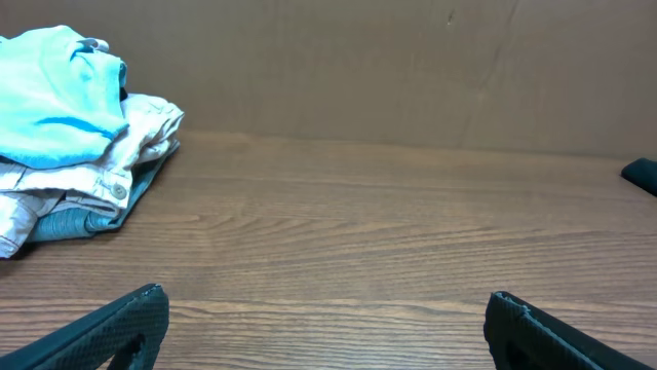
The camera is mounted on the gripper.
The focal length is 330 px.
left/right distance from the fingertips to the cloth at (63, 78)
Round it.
It's 26 cm left.
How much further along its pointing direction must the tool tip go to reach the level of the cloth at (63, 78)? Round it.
26 cm from the fingertips.
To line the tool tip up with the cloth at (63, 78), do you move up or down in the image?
The gripper should go up.
